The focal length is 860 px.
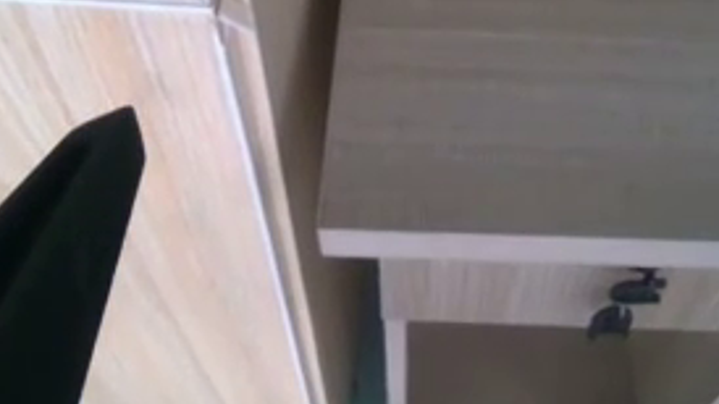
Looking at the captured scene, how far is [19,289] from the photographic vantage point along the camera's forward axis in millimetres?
93

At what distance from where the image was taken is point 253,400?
77.3 cm

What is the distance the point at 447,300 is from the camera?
51.1 cm

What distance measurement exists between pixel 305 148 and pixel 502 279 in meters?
0.138

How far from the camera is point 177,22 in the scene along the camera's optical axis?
0.353 meters

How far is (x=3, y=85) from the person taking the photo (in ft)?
1.321

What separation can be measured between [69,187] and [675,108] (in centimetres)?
39.7

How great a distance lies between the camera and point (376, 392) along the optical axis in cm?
107.7

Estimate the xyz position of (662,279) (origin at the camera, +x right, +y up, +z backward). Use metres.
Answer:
(0.153, -0.040, -0.442)

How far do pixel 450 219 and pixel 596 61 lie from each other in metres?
0.129

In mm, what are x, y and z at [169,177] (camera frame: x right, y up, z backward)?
(-102, 13, -459)

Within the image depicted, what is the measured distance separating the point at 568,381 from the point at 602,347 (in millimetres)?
56

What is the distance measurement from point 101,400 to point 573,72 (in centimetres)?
56.3

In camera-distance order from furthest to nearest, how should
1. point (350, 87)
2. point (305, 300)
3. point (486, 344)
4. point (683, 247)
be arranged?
point (486, 344) → point (305, 300) → point (350, 87) → point (683, 247)

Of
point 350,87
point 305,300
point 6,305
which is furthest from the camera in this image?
point 305,300

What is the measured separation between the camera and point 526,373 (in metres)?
0.977

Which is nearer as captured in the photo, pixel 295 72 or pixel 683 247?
pixel 683 247

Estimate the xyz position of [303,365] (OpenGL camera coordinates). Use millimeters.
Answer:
(-48, -130, -697)

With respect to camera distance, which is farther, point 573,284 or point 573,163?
point 573,284

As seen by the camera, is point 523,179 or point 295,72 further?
point 295,72

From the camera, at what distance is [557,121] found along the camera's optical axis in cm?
44.4

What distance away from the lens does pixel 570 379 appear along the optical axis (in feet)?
3.196

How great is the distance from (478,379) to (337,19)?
535 millimetres
